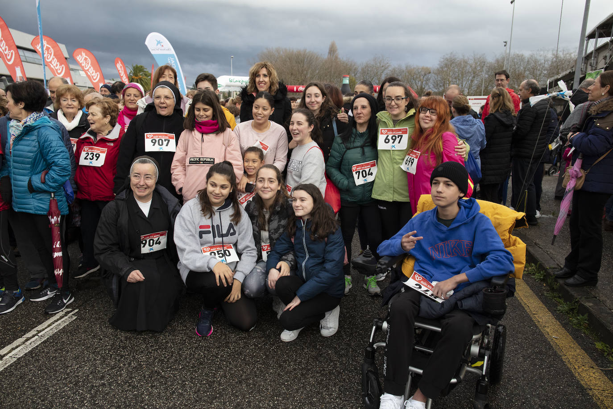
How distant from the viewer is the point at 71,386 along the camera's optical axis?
2.49 m

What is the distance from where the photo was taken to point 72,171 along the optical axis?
3904mm

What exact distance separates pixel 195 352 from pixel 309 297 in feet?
3.30

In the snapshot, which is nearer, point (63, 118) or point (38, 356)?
point (38, 356)

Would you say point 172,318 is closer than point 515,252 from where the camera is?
No

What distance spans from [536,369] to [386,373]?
1.27 metres

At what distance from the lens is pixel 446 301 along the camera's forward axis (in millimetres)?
2330

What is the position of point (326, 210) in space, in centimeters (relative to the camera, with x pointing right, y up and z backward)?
(18, -5, -317)

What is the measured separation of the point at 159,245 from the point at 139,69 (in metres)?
52.0

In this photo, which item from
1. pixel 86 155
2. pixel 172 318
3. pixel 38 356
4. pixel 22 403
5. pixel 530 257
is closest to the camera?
pixel 22 403

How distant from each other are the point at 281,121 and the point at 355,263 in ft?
8.46

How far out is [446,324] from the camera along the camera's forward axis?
7.14 feet

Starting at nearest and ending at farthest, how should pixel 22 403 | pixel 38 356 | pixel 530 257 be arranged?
pixel 22 403 → pixel 38 356 → pixel 530 257

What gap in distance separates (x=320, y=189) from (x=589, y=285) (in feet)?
9.38

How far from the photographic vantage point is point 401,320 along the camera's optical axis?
222cm

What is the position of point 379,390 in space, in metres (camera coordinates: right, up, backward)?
(0.46, -1.17, -2.29)

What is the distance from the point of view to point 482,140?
201 inches

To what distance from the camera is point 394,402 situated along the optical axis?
214 centimetres

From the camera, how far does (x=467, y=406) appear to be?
7.59ft

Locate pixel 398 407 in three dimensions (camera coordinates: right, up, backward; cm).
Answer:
(54, -120, -214)

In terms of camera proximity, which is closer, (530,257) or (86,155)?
(86,155)

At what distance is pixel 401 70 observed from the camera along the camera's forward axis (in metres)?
52.3

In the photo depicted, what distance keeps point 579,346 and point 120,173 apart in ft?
14.7
